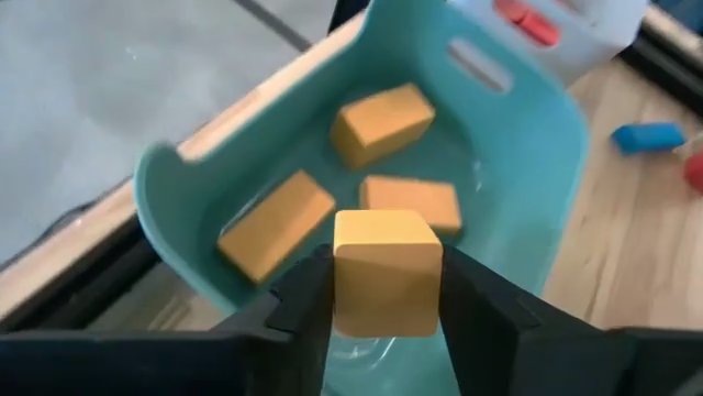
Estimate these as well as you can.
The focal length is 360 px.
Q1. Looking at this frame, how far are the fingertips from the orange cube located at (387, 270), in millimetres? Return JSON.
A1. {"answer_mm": 15}

